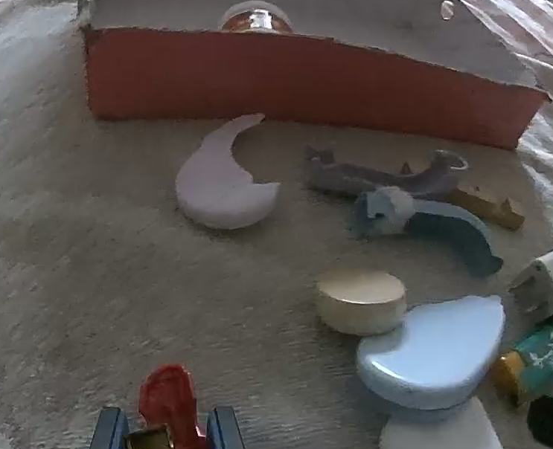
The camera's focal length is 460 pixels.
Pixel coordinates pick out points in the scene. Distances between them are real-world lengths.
As the crow flies, pixel x=155, y=381 to pixel x=50, y=192 is 0.092 m.
From where the picture was taken, pixel x=547, y=260 is about 0.186 m away.
The camera sees pixel x=316, y=401 at a depth of 0.138 m.
The estimated depth of pixel x=542, y=221 from the camera is 0.249 m.
Pixel x=220, y=188 has a depth from the camera of 0.176 m.
The z-distance from the camera to pixel x=420, y=165 is 0.220 m.
The straight-line distance between pixel x=420, y=165 and pixel x=547, y=260 is 0.076 m.
